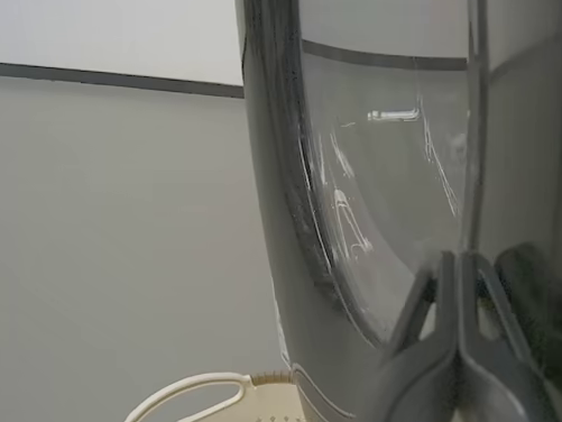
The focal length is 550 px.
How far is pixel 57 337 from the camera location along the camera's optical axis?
30.40 inches

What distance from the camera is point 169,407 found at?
52.9cm

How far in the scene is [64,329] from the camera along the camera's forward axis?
2.577 feet

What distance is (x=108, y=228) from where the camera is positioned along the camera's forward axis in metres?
0.989

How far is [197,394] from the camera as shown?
1.731 feet

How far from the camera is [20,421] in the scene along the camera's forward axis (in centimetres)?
66.4

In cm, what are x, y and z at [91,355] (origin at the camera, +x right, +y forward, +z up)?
(-21.5, 73.9, -16.9)

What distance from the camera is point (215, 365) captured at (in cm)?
69.9

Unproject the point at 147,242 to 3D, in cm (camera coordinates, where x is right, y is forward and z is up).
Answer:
(-19.7, 94.0, -4.8)

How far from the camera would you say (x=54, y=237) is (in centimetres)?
97.4

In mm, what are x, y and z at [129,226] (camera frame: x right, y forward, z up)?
(-235, 992, -23)

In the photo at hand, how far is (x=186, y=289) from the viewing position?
2.748ft
